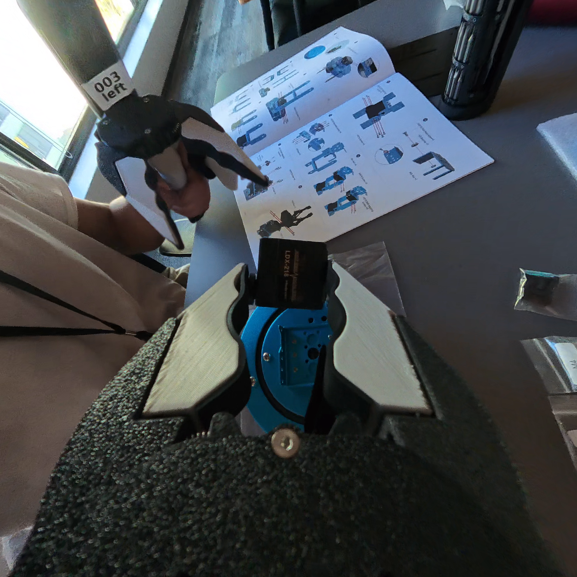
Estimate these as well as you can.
deeper of point <248, 175> and point <208, 352> = point <248, 175>
distant one of point <299, 138>, point <224, 50> = point <224, 50>
lens-to-point <150, 123> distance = 22 cm
real distance point <248, 175> to point <208, 352> = 18 cm
point <299, 138> / point <44, 278> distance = 38 cm
sensor-to-point <44, 278> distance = 28 cm
